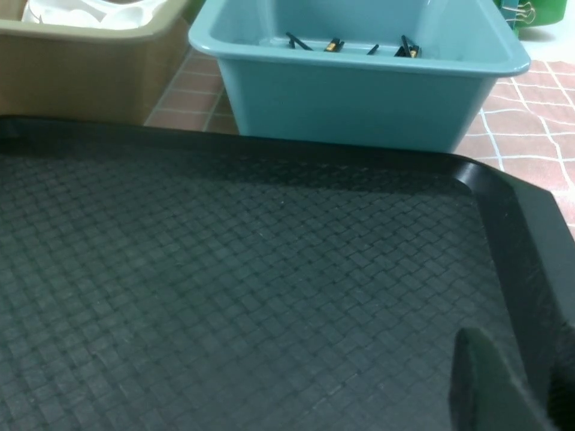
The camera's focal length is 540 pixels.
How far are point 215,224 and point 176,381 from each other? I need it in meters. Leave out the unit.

0.121

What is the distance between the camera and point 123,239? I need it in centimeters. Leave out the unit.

35.2

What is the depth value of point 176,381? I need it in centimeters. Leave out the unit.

27.2

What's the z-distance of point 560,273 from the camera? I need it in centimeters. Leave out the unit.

29.9

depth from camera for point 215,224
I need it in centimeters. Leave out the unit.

36.6

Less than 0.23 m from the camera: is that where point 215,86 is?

No.

